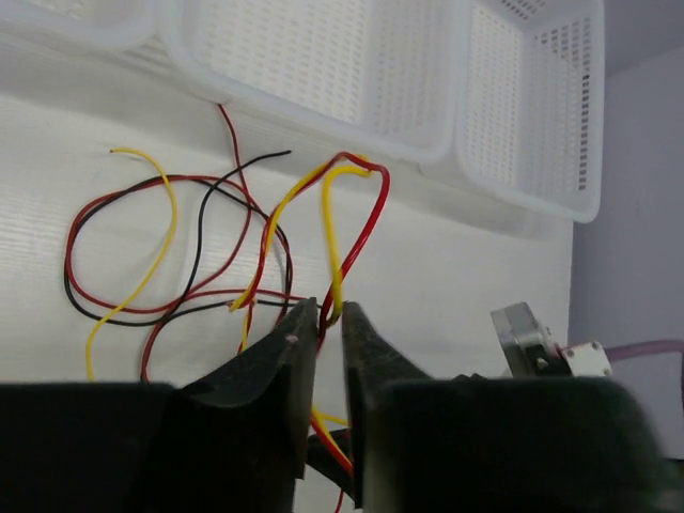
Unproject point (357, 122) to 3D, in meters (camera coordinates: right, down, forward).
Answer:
(0.014, -0.153, 0.456)

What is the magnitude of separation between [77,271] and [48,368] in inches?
2.86

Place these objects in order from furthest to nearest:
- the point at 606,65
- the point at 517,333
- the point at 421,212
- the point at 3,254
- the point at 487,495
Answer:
the point at 606,65 > the point at 421,212 > the point at 3,254 > the point at 517,333 > the point at 487,495

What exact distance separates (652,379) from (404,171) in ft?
1.599

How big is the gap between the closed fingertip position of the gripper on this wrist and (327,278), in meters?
0.285

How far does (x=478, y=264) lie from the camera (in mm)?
565

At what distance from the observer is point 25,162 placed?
300 millimetres

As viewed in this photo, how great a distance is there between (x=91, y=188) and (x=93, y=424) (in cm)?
34.5

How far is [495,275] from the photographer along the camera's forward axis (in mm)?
582

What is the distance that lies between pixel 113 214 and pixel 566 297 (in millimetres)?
657

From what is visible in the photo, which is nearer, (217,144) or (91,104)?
(91,104)

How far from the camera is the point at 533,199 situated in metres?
0.469

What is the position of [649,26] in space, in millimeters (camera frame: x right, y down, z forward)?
(461, -358, 629)

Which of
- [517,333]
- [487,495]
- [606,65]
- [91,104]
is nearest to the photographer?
[487,495]

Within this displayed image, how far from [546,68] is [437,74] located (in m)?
0.302

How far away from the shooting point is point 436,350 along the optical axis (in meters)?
0.516

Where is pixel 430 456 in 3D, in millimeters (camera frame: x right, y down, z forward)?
(8, 19, 41)

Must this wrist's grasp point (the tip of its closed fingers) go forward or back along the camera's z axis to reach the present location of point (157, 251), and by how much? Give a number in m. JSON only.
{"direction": "forward", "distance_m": 0.197}

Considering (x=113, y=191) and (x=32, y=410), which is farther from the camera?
(x=113, y=191)

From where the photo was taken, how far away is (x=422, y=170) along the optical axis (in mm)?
507

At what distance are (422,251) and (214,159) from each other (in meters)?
0.263

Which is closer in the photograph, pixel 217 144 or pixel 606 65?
pixel 217 144

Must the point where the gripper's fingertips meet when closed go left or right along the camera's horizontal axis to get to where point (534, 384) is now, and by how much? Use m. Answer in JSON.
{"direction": "right", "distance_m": 0.022}

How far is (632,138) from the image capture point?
693 mm

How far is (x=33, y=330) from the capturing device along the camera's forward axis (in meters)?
0.299

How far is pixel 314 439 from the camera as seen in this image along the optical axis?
28.6 cm

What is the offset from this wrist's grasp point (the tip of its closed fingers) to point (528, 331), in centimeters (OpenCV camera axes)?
(10.7, 2.2, 8.0)
